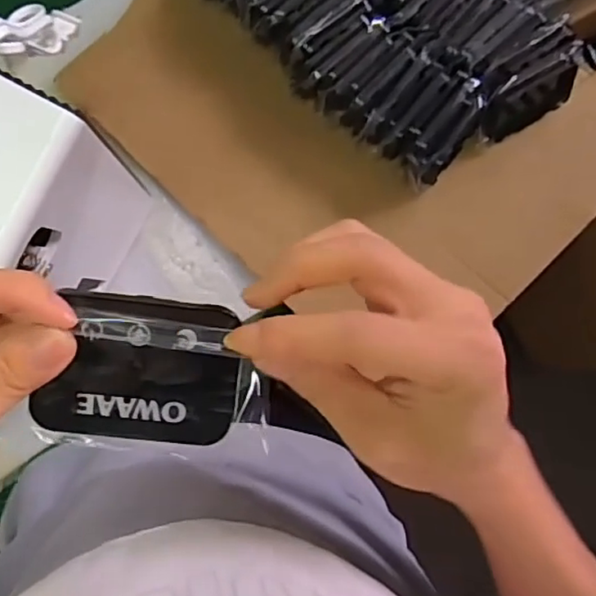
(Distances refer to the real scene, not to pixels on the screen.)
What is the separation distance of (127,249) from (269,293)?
0.39m

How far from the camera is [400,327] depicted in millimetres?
229

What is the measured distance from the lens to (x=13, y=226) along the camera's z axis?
28.0cm

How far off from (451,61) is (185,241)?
30.7 cm

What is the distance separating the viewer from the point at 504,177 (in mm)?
659

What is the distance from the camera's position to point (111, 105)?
0.61 meters

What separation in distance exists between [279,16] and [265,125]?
4.17 inches

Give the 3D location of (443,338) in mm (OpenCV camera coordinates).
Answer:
(50, 14, 234)

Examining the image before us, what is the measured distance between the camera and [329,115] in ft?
2.07

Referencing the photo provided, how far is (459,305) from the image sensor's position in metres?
0.25

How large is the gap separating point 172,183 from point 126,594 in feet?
1.52

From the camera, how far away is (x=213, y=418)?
0.823ft

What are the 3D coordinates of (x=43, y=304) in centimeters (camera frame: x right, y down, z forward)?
(-9.4, 0.2, 20.9)

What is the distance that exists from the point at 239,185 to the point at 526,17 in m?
0.31

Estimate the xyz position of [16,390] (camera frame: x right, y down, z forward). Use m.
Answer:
(-0.107, 0.035, 0.215)

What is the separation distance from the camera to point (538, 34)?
0.60 meters

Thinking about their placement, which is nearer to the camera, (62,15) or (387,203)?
(62,15)

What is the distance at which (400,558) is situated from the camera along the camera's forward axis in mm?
390

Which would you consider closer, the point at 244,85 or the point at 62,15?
the point at 62,15

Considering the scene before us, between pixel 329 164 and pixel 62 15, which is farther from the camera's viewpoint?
pixel 329 164

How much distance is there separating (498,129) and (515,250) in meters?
0.12
